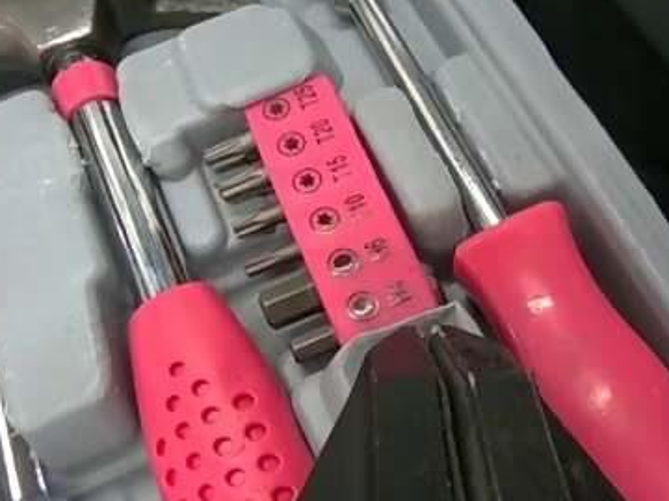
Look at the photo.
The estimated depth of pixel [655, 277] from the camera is 4 in.
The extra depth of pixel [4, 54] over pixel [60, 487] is 1 in.
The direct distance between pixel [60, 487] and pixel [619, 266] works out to 3 in.
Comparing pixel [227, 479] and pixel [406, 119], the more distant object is pixel [406, 119].
